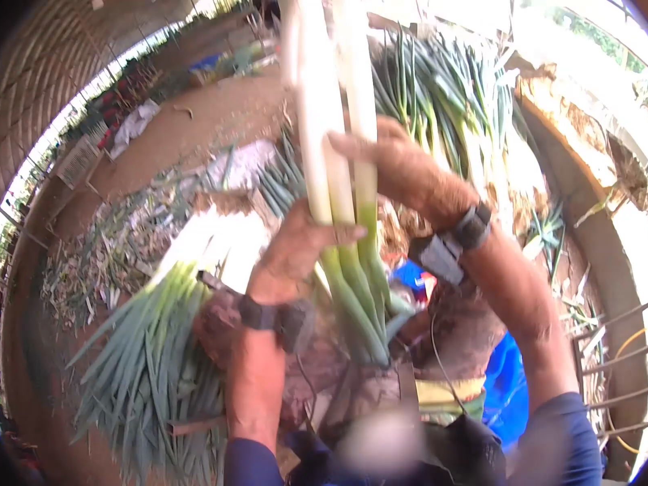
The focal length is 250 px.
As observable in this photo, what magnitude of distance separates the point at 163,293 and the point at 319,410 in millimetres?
471

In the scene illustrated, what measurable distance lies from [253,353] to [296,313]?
85mm

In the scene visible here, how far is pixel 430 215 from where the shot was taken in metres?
0.242

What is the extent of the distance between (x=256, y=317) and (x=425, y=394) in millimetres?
342

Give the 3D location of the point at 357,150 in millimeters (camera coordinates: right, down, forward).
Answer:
(30, -84, 213)

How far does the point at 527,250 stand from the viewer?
81.6cm

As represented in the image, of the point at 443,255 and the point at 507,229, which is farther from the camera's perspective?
the point at 507,229

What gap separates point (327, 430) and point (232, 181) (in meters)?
1.324

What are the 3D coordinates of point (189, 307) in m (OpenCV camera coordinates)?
(-0.340, 0.161, 0.547)

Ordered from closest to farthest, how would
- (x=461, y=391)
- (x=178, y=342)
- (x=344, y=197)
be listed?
(x=344, y=197) < (x=461, y=391) < (x=178, y=342)

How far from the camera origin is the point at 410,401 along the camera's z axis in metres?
0.360

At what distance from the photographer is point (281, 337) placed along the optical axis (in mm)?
292

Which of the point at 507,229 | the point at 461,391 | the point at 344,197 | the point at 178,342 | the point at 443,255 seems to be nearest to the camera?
the point at 443,255

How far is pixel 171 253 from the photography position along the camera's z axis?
69.0 centimetres

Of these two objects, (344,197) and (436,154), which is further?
(436,154)

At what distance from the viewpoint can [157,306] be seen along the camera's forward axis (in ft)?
1.662

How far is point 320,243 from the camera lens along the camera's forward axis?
268mm

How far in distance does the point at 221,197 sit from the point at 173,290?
1.213 ft

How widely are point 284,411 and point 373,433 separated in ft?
0.576

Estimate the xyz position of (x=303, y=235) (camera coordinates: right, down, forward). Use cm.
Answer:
(-2.2, -0.8, 26.5)

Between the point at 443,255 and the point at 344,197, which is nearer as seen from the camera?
the point at 443,255

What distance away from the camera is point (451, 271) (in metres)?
0.242

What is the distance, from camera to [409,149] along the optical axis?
8.16 inches
